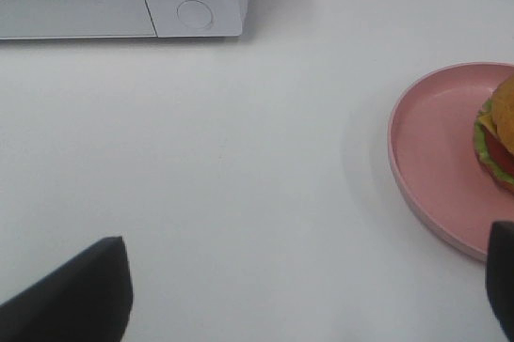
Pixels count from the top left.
Estimate the sideways and vertical offset of the button seen at (195,14) from the gripper's line of sight. Measure in inches. Tell me briefly.

Slide 3.9 inches to the left and 0.8 inches up.

i need the depth for the pinkish plate seen at (446,188)
Measure in inches. Tell me briefly.

Approximately 15.8 inches.

What's the forward offset of the button seen at (195,14) from the fingertips along the tool axis, in inches? Tell me briefly.

15.6 inches more.

Does the pinkish plate seen at (446,188) appear on the left or right relative to the tool tip? Tell me briefly.

Right for the pinkish plate seen at (446,188).

